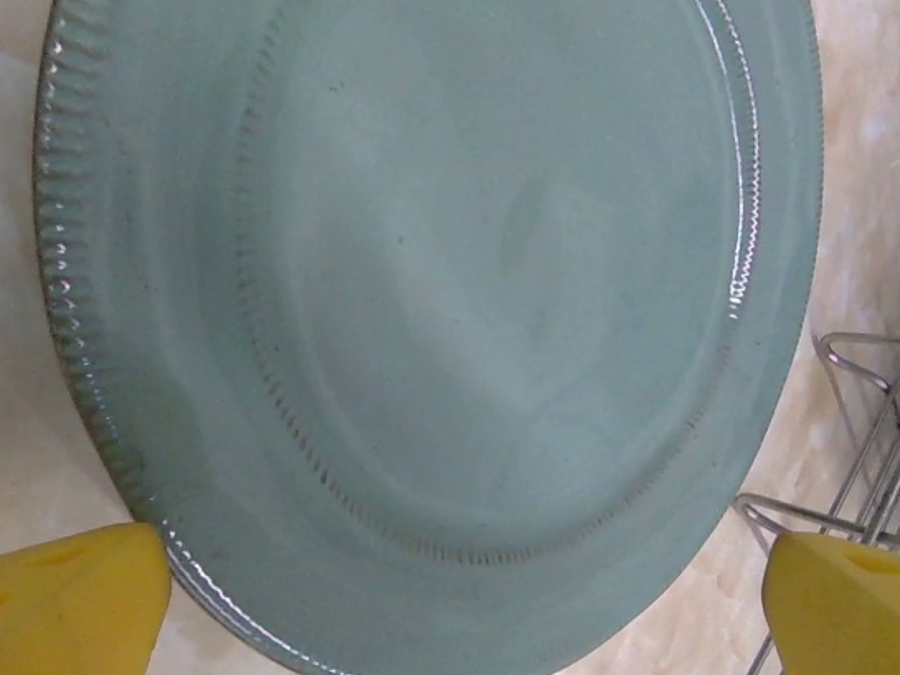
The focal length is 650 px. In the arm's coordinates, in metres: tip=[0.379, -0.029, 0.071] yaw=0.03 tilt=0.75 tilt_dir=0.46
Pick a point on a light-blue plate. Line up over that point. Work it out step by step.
Light-blue plate: at (441, 287)
Going straight down, the gripper lands at: (324, 472)
Offset right in the image ≈ 0.038 m
Offset up in the image ≈ 0.032 m
Image right, in the arm's axes = (cos(yaw), sin(yaw)) = (cos(0.03), sin(0.03)) = (1.000, 0.030)
Image up, in the arm's axes = (-sin(yaw), cos(yaw)) = (-0.030, 1.000)
Move = offset right · image right + offset up · image up = 0.038 · (1.000, 0.030) + 0.032 · (-0.030, 1.000) = (0.037, 0.033) m
Goal = tip + move = (0.379, -0.029) + (0.037, 0.033) = (0.416, 0.004) m
Length of the move = √(0.037² + 0.033²) = 0.050 m
Lined up already (within 0.02 m)? 0.050 ≥ 0.02, so no
